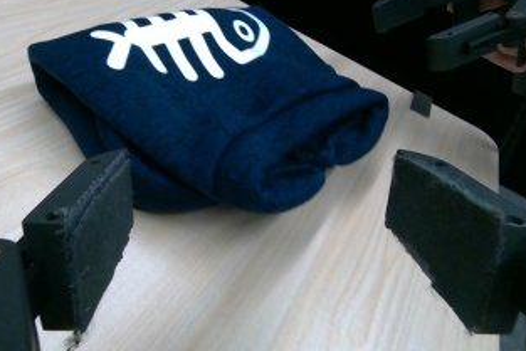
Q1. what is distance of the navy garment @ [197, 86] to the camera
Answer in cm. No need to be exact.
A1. Somewhere near 23 cm.

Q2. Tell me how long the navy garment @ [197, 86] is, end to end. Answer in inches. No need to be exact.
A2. 8 in, roughly.

